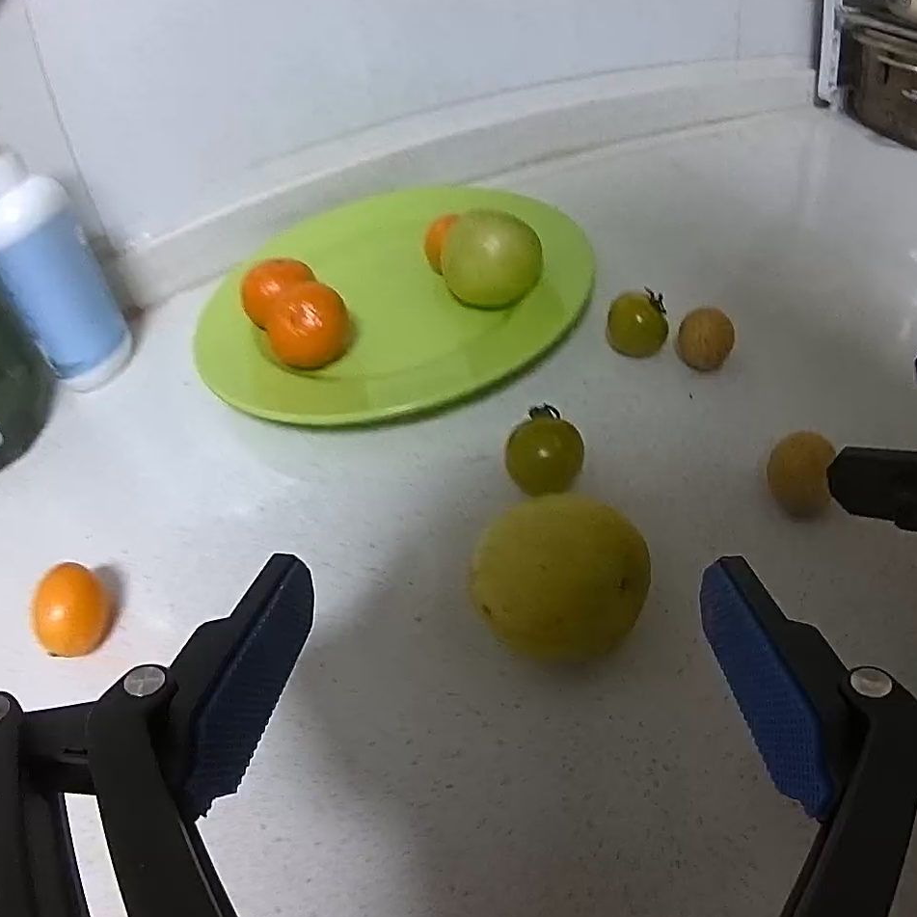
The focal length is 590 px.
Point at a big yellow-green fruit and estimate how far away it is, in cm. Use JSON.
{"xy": [557, 570], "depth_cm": 14.7}
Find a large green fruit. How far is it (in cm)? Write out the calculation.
Location: (493, 256)
Edge pixels: (442, 258), (542, 258)
Size in the image = 542 − 442 = 100 px
Real size ≈ 4.9 cm
Depth = focal length × real size / size in the image = 590 × 4.9 / 100 = 28.9 cm
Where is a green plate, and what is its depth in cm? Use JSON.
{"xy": [423, 348], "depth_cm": 28.4}
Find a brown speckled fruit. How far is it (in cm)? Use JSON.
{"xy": [707, 336], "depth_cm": 24.6}
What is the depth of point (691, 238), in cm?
34.8
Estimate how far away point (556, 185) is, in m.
0.422
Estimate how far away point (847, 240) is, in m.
0.336
